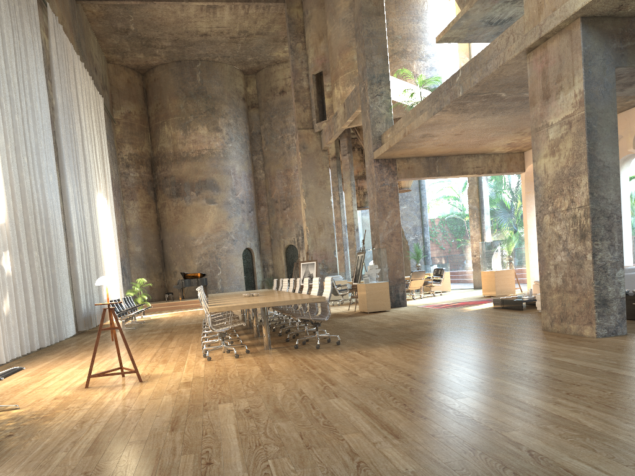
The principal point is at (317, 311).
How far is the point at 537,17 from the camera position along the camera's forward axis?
723cm

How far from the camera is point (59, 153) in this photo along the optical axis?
47.0 feet

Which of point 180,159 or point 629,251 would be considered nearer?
point 180,159

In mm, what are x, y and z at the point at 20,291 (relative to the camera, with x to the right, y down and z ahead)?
(-5403, -365, 9923)

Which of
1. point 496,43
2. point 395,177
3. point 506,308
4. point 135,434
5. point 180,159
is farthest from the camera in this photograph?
point 180,159

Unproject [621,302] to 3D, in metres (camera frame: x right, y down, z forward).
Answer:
(3.78, -0.11, 6.78)

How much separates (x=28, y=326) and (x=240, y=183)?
18.2 m

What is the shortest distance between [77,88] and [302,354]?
45.3 feet

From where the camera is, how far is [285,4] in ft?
66.7

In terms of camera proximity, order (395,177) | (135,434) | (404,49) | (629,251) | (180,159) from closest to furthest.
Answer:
(135,434) < (395,177) < (404,49) < (180,159) < (629,251)

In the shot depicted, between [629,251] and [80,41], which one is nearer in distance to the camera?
[80,41]

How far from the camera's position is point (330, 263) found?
68.9 ft

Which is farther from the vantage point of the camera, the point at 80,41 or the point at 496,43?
the point at 80,41

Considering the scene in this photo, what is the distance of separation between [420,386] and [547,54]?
16.5 ft

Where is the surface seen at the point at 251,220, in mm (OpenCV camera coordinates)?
(-3357, -4613, 27700)

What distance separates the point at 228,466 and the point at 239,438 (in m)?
0.55

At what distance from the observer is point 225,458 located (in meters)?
3.42

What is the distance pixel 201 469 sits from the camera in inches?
129

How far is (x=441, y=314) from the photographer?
37.4 feet

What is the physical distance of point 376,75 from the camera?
13.8 meters

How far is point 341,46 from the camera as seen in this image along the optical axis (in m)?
17.6

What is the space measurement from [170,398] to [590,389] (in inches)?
148

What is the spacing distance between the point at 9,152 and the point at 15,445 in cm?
784
